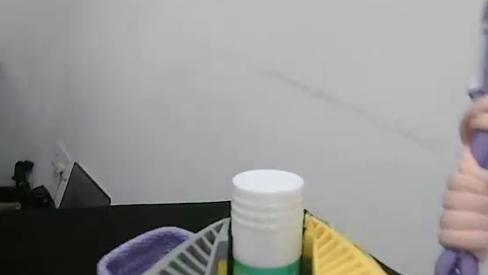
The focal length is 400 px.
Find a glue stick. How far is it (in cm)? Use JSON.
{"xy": [266, 206], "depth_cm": 11.7}
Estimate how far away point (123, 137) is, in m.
1.267
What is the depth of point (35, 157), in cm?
169.2
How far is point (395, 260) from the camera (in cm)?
65.8
